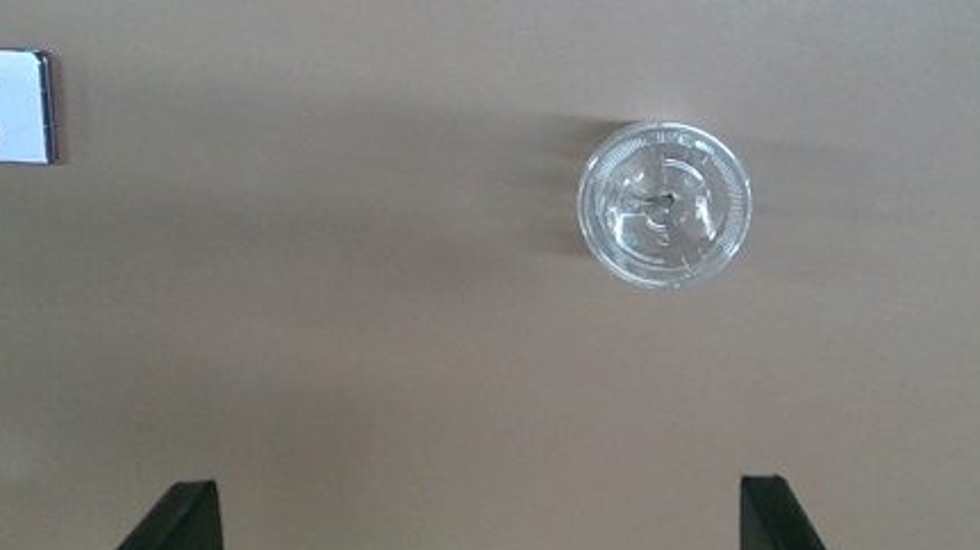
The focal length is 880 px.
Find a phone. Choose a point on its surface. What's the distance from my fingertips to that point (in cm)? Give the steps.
Where the fingertips would meet: at (481, 494), depth ≈ 16.4 cm
Phone: at (1, 89), depth ≈ 64.9 cm
Ahead = object depth − fingertip depth = 64.9 − 16.4 = 48.5 cm
Right of the fingertips ≈ -39.0 cm
Down from the fingertips ≈ -12.3 cm
Distance = √(ahead² + right² + down²) = √(48.5² + (-39.0)² + (-12.3)²) = 63.4 cm
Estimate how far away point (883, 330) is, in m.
0.655
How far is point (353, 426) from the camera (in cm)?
70.2
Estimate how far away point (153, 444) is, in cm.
72.0
